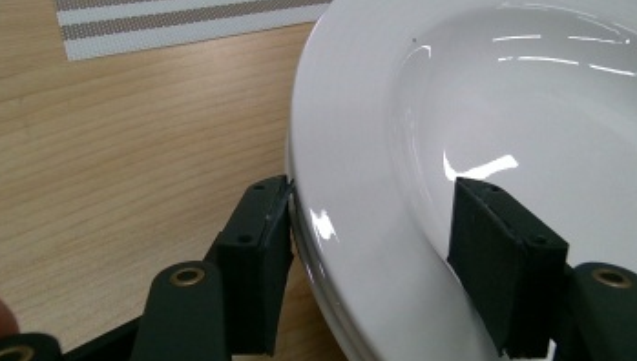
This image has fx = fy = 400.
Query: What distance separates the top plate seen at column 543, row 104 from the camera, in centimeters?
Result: 16.7cm
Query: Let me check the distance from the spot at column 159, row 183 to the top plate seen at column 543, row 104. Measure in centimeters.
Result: 16.0cm
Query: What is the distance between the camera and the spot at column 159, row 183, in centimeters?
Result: 14.9cm
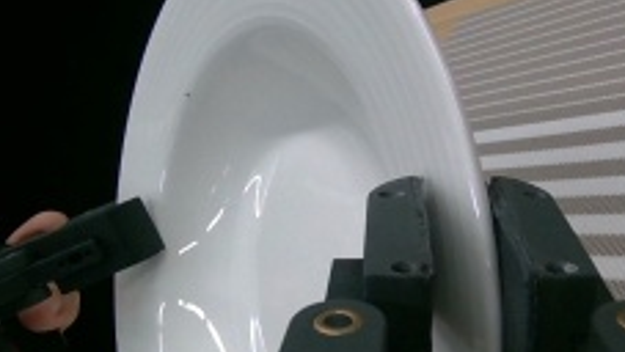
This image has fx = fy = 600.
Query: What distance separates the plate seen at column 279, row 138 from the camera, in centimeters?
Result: 21.0cm
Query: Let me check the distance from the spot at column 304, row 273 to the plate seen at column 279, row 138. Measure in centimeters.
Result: 4.8cm
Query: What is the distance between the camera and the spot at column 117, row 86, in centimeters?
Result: 124.9cm
